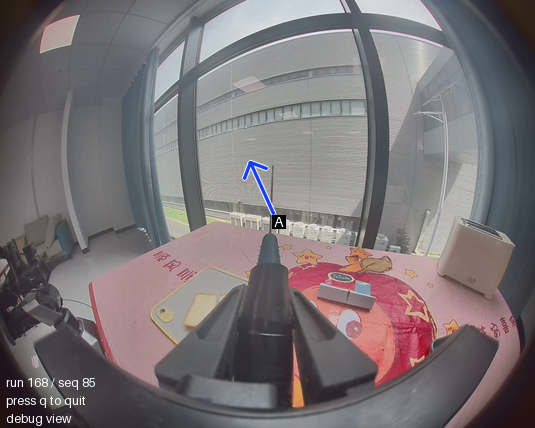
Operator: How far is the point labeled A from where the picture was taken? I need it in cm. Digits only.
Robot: 101.3
